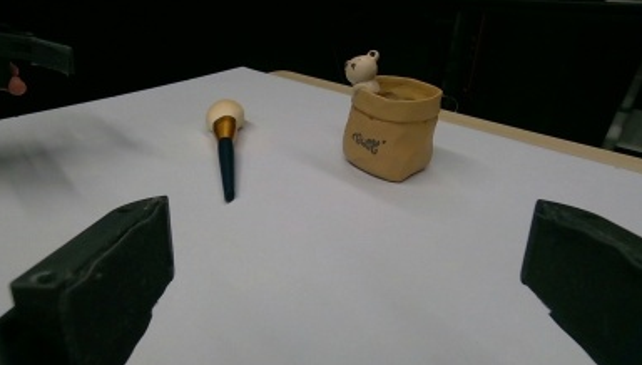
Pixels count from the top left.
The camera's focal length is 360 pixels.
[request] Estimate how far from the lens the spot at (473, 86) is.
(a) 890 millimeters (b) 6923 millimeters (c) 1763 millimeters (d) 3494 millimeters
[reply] (c) 1763 millimeters
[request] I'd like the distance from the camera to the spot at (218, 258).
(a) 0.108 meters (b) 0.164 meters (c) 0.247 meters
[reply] (c) 0.247 meters
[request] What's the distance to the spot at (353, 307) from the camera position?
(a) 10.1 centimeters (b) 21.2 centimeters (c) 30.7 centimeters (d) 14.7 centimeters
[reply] (b) 21.2 centimeters
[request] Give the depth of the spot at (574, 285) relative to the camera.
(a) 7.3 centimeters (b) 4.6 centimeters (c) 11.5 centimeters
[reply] (a) 7.3 centimeters
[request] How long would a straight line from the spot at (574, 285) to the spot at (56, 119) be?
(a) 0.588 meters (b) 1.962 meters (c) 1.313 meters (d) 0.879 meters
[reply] (a) 0.588 meters
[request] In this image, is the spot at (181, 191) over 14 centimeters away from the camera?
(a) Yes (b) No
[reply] (a) Yes
